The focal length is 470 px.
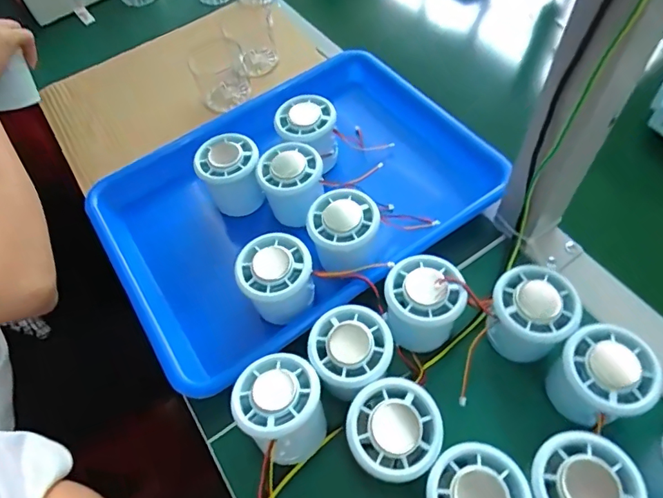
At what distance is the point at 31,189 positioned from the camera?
42.8 centimetres

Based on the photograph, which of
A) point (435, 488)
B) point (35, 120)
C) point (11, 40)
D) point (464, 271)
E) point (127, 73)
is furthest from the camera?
point (127, 73)

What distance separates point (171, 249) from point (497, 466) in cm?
37.1

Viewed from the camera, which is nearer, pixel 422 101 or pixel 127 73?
pixel 422 101

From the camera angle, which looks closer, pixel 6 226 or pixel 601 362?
pixel 601 362

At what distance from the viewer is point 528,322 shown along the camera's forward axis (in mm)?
317

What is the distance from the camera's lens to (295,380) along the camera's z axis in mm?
301

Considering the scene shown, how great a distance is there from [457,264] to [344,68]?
0.252 m

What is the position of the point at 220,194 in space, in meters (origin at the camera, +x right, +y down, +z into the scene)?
(-0.100, -0.049, 0.423)

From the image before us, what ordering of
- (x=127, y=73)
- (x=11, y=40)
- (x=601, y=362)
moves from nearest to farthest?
(x=601, y=362), (x=11, y=40), (x=127, y=73)

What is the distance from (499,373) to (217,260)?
0.308 meters

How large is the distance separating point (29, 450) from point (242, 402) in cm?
18.4

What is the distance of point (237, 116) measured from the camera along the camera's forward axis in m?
0.485

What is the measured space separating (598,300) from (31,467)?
0.451 meters

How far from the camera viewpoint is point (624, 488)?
10.14 inches

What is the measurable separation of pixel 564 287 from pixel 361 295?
143mm

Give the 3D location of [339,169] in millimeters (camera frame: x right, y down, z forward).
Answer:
(8, -80, 472)

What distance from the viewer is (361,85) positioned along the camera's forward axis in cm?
52.1

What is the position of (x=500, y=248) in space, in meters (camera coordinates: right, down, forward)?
(0.147, 0.000, 0.408)

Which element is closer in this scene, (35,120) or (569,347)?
(569,347)

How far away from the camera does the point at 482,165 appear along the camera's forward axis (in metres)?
0.543

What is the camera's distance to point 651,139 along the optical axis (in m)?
0.602

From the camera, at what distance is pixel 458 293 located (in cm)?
33.1
